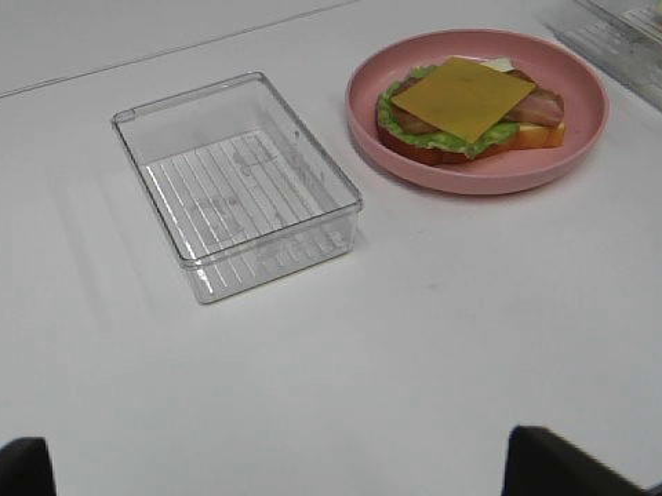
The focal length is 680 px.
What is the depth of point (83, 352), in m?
0.457
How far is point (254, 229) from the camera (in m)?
0.524
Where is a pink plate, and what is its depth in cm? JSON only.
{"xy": [515, 171], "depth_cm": 53.8}
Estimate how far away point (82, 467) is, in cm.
40.0
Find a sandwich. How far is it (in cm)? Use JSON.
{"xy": [457, 110], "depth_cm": 54.7}
